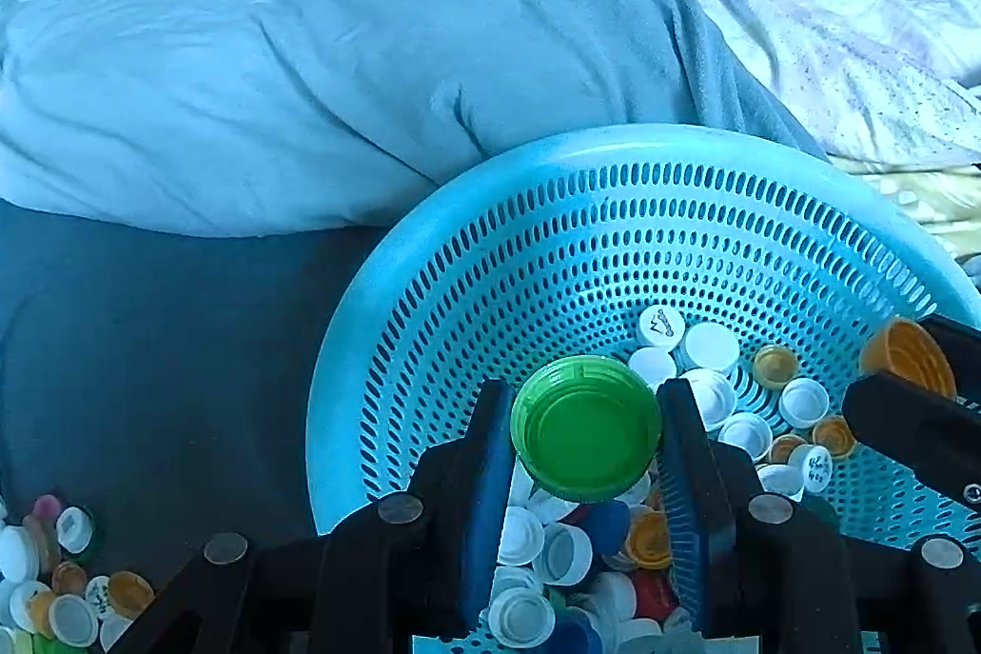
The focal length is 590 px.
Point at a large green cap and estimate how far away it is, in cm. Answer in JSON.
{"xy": [585, 429], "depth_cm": 11.6}
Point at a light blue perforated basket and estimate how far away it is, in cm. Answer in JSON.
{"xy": [578, 199], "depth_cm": 35.7}
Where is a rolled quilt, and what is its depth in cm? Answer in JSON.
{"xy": [274, 66], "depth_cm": 47.2}
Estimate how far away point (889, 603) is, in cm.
6.0
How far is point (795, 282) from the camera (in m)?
0.376
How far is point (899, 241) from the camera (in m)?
0.316
